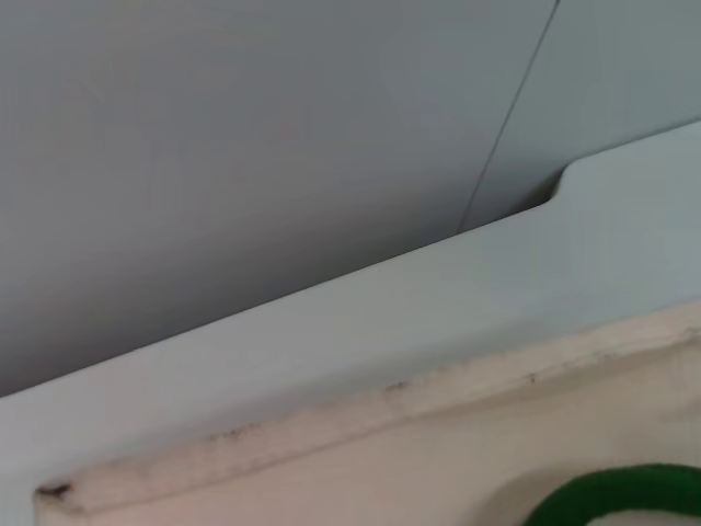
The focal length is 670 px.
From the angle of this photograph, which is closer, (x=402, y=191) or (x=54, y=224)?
(x=54, y=224)

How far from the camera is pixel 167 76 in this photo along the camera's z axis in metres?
0.280

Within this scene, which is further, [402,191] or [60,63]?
[402,191]

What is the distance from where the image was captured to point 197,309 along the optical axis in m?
0.430

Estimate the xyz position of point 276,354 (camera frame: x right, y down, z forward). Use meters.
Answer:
(-0.038, 0.051, 0.383)

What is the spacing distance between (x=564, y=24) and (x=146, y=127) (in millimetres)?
224

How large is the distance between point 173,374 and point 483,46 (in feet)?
0.799

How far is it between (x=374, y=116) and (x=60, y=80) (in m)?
0.159

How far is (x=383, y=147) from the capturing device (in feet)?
1.257

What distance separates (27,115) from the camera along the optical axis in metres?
0.266

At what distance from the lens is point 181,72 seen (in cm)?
28.2

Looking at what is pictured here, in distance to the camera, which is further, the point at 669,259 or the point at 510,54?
the point at 669,259

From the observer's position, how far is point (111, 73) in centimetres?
26.8

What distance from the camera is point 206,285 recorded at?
1.357 ft

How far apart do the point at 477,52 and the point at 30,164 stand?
22.5 cm

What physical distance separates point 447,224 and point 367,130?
0.147 metres

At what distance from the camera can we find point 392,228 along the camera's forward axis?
1.513 ft

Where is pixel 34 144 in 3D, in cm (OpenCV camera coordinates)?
(-12.7, -5.0, 27.8)

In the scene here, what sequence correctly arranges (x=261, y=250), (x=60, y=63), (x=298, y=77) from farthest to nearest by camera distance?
(x=261, y=250) → (x=298, y=77) → (x=60, y=63)

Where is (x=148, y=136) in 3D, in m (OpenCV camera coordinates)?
(-0.087, -0.058, 0.301)

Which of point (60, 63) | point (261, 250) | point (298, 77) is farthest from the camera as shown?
point (261, 250)

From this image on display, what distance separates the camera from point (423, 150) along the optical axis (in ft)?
1.324

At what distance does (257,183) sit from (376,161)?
0.075 meters
